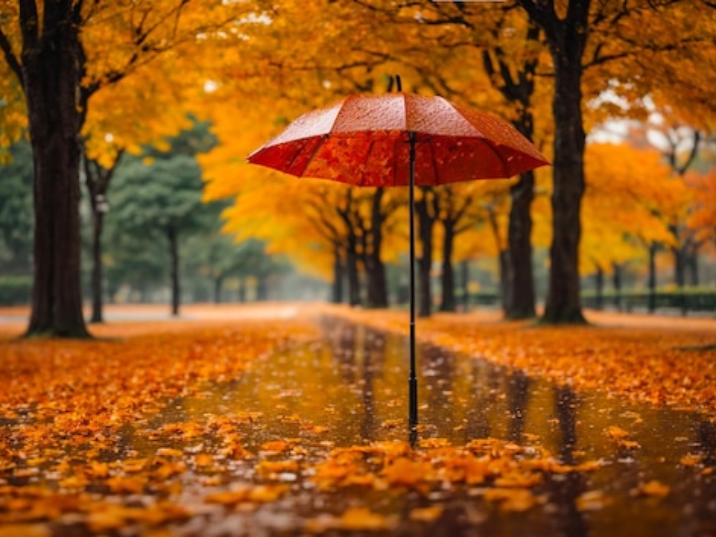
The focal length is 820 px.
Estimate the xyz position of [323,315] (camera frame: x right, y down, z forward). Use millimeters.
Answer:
(-1612, 2174, 37772)

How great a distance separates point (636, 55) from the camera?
17398 mm

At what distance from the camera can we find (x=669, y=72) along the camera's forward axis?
17110mm

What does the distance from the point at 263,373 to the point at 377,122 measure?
5.98 metres

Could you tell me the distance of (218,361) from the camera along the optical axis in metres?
13.0

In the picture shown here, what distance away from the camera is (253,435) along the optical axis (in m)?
6.21

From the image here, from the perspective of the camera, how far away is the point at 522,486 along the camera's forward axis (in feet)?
14.4

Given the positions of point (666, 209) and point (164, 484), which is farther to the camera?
point (666, 209)

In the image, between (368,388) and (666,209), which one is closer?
(368,388)

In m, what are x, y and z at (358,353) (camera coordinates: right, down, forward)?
(0.00, 1.53, 14.69)

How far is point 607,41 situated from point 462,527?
16.8 metres

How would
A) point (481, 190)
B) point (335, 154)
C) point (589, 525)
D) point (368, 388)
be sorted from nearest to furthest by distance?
point (589, 525) → point (335, 154) → point (368, 388) → point (481, 190)

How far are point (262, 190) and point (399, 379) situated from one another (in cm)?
2298

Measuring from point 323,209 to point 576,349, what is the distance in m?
29.6

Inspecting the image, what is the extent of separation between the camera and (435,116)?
6.17 meters

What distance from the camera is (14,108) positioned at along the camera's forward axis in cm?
1866

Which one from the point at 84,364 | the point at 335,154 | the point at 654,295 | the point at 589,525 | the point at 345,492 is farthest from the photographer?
the point at 654,295

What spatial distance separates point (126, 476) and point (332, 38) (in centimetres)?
1351

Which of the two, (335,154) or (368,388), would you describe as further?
(368,388)

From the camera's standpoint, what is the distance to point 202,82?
65.5 feet

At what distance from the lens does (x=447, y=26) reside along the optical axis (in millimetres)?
18227

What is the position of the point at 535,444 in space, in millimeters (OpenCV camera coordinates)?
(1239, 1228, 5685)

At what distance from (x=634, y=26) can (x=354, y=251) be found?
89.9ft
